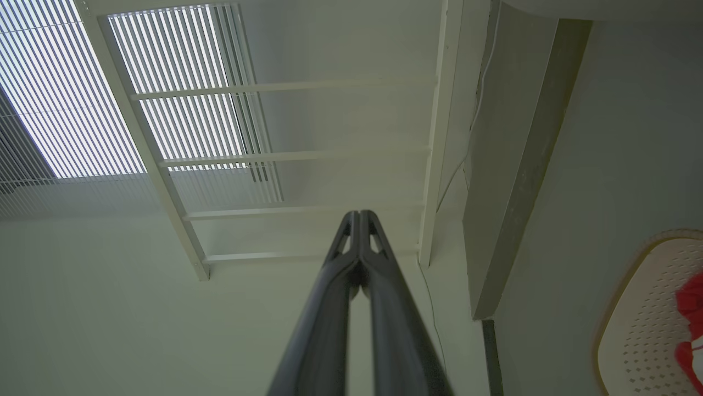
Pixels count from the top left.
- Give me the depth of the surface at [463, 141]. Use centimeters. Round it.
- 87cm
- Work out how far the surface at [454, 251] is from the camera's viewpoint. Use centimeters. Round it.
- 107cm
- How far does the camera sit from the surface at [448, 293]? Use centimeters. Round it.
- 104cm
- Tell me the distance from the viewpoint to the surface at [269, 203]. Use centimeters. Round it.
- 103cm
- Depth of the surface at [193, 241] from the viewer? Use centimeters. Round it.
- 100cm
- Give me the range from the camera to the surface at [234, 268]. Use centimeters. Round it.
- 105cm
- how far away is the surface at [507, 303] from the camera in this shot
Use centimeters. Round it.
- 81cm
